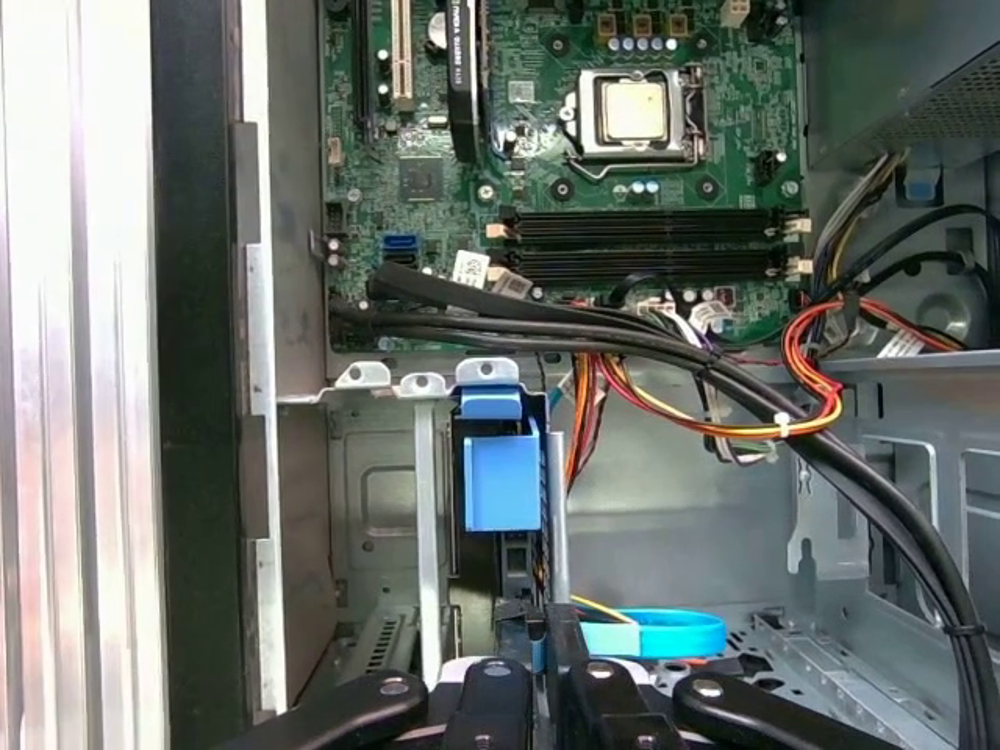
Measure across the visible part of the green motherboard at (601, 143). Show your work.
Actual size: about 24.3 cm
Edges: (326, 152), (799, 137)
Apparent size = sqrt((799 - 326)^2 + (152 - 137)^2) = 473 px
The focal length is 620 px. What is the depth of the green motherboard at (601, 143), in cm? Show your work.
Depth = focal length * actual size / apparent size = 620 * 24.3 / 473 = 31.9 cm
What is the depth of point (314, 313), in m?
0.296
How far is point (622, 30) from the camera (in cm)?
31.4
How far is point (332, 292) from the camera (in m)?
0.303
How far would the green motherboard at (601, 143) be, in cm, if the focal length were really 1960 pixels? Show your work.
Depth = focal length * actual size / apparent size = 1960 * 24.3 / 473 = 100.7 cm
